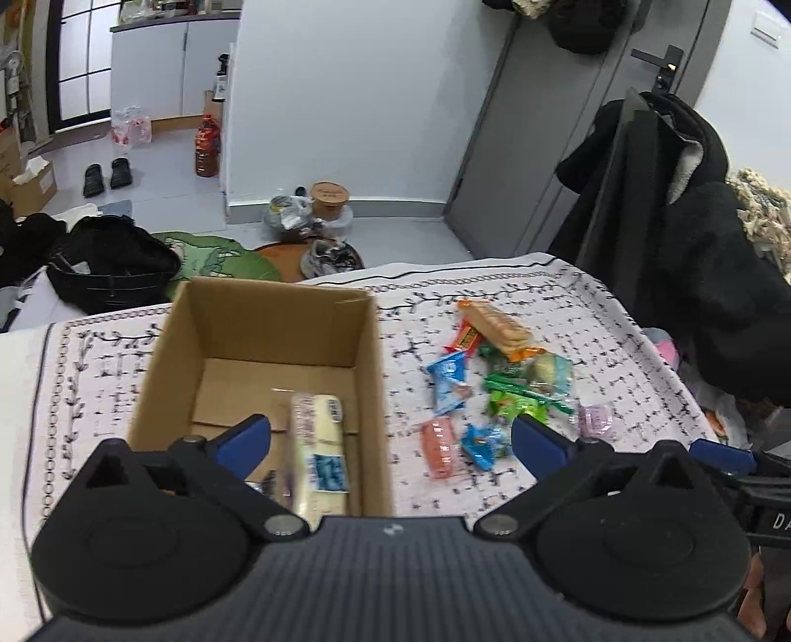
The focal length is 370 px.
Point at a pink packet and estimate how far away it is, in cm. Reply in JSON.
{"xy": [438, 447], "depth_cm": 29.5}
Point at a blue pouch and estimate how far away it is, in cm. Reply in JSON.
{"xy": [448, 383], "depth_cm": 33.0}
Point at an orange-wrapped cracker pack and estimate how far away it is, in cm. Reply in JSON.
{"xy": [500, 329], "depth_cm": 35.9}
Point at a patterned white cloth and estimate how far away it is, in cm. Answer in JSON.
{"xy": [569, 306], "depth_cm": 47.9}
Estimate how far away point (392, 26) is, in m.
0.902
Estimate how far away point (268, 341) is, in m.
0.307
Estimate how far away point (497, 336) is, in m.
0.362
